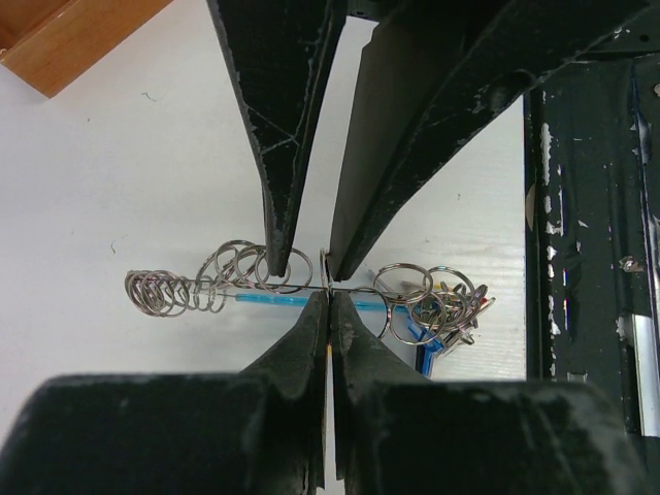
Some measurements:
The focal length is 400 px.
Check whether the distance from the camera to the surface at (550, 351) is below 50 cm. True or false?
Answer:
True
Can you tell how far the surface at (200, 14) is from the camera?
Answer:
Around 36.1 cm.
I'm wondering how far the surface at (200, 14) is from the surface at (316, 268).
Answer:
About 26.2 cm, straight-line.
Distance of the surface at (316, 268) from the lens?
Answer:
Depth: 28.5 cm.
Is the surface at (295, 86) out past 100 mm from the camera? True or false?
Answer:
False
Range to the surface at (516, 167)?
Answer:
I'd estimate 28.1 cm.
